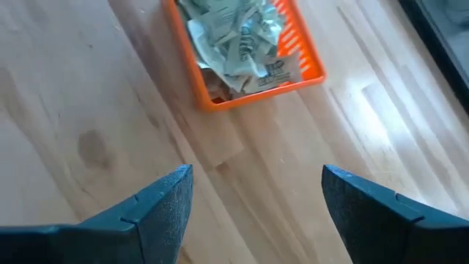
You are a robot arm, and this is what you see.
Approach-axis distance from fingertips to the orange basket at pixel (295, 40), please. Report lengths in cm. 13.2
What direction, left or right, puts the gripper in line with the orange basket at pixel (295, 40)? right
